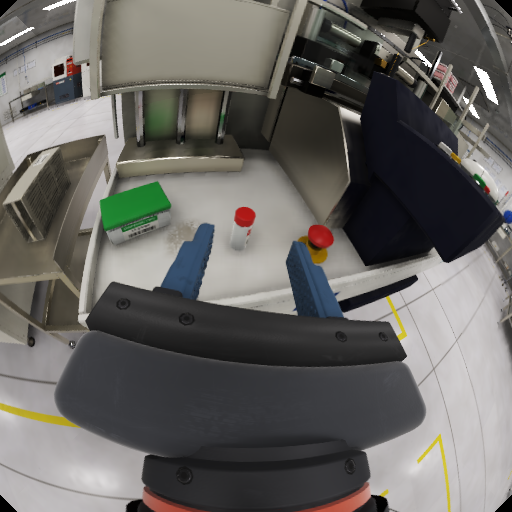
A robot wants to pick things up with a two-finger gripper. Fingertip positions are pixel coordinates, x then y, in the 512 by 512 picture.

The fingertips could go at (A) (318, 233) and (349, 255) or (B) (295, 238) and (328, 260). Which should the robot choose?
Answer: B

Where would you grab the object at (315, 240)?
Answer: [[296, 234], [330, 258]]

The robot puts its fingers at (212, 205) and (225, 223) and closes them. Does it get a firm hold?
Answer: No

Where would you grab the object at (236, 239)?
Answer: [[223, 227], [258, 235]]

